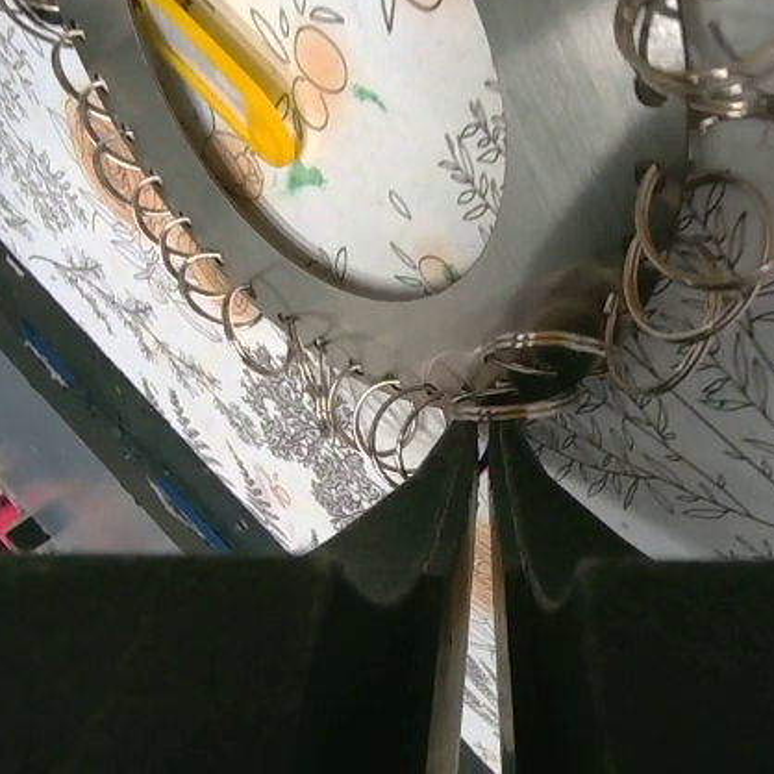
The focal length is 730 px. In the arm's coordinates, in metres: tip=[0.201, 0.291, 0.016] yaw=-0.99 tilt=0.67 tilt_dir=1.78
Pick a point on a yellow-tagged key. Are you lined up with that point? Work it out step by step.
Yellow-tagged key: pixel (182, 41)
Where the gripper would land if it went straight down: (494, 420)
Gap right in the image ≈ -0.073 m
Gap up in the image ≈ 0.066 m
Image right, in the arm's axes = (cos(yaw), sin(yaw)) = (cos(-0.99), sin(-0.99)) = (0.549, -0.836)
Image up, in the arm's axes = (-sin(yaw), cos(yaw)) = (0.836, 0.549)
Move = gap right × image right + gap up × image up = -0.073 × (0.549, -0.836) + 0.066 × (0.836, 0.549) = (0.015, 0.097) m
New position = tip + move = (0.201, 0.291) + (0.015, 0.097) = (0.216, 0.388) m
Distance to move = √(0.015² + 0.097²) = 0.098 m
Lined up (within 0.02 m)? 0.098 ≥ 0.02, so no
